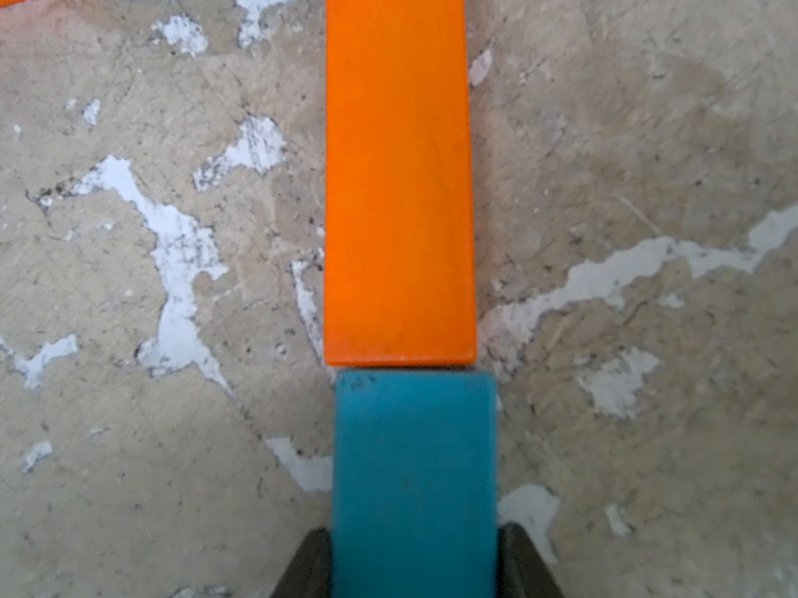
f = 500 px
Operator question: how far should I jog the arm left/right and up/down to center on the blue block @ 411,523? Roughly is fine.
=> left by 0 mm, up by 13 mm
